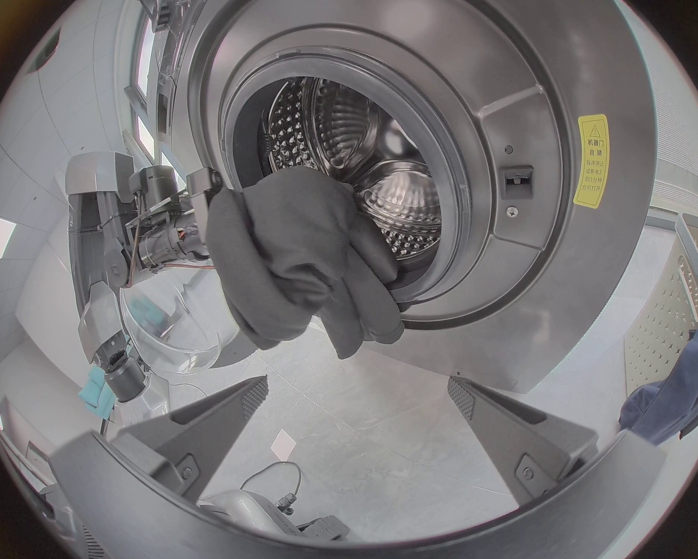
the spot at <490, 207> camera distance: 4 in.
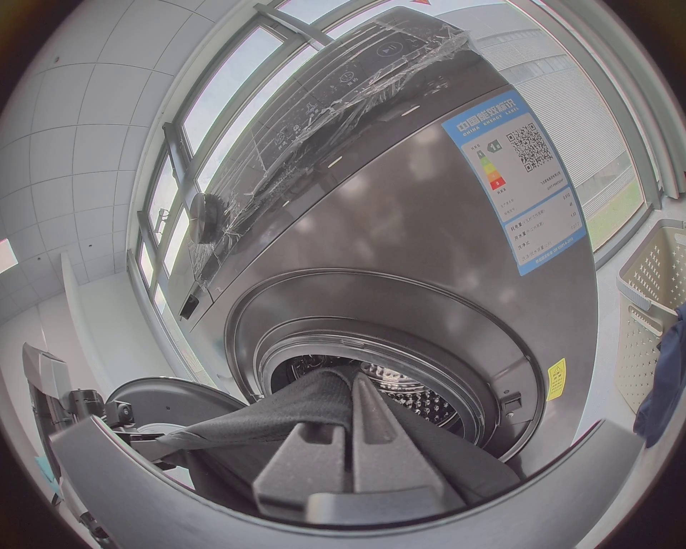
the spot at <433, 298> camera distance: 5 in.
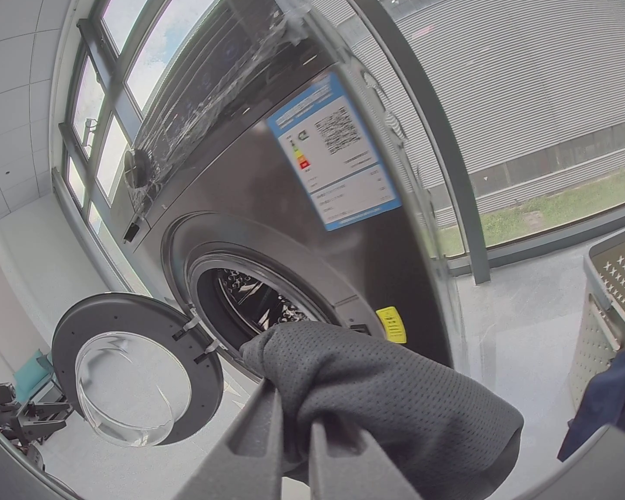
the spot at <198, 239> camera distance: 12 in.
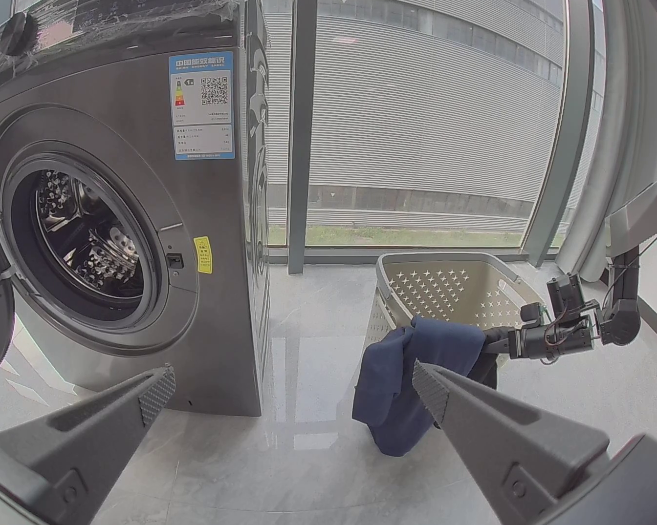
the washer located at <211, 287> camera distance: 13 in.
